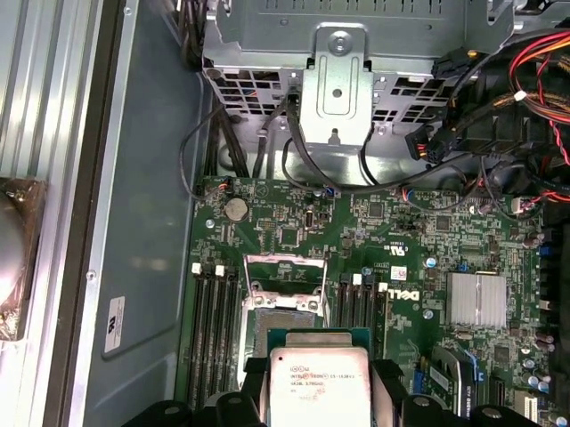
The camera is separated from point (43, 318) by 34.4 centimetres.
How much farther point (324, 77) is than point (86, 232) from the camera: 7.1 centimetres.
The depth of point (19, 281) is 34.0 centimetres.
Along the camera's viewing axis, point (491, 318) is 28.3 centimetres out.
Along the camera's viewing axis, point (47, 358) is 34.0 centimetres out.
